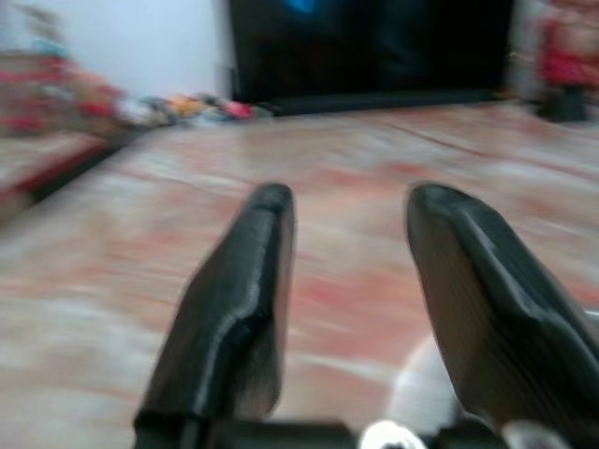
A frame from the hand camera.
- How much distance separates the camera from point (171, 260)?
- 34.1 centimetres
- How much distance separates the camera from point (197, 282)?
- 6.4 centimetres
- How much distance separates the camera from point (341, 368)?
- 21.1 centimetres
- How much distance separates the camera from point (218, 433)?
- 5.1 centimetres
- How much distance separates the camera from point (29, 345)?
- 25.8 centimetres
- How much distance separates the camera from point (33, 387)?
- 22.5 centimetres
